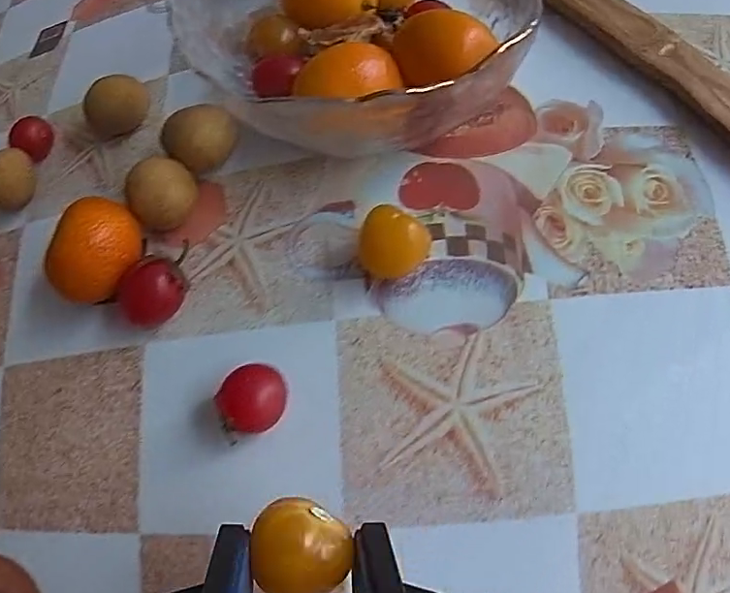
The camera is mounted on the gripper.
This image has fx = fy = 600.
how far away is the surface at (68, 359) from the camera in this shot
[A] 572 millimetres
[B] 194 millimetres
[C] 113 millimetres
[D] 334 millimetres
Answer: B
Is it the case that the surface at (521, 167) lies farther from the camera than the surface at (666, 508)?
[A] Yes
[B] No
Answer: A
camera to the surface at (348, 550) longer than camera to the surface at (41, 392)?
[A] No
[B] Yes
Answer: A
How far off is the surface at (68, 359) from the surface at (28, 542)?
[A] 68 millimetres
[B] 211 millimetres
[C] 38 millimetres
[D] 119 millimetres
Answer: A
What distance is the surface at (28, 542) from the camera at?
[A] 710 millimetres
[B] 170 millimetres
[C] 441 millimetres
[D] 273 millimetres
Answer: B
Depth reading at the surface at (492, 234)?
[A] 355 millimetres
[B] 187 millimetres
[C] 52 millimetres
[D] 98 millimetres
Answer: B
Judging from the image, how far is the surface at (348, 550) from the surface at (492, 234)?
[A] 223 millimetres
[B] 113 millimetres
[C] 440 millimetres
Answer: B
